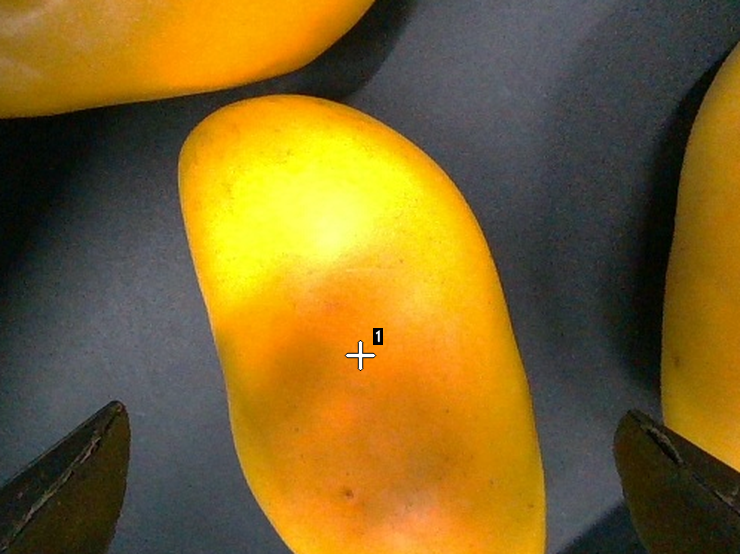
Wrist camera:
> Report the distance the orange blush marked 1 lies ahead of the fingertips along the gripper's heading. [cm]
0.9 cm from the fingertips.
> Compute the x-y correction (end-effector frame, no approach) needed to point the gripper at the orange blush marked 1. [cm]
That's 0.1 cm to the left and 0.9 cm up.
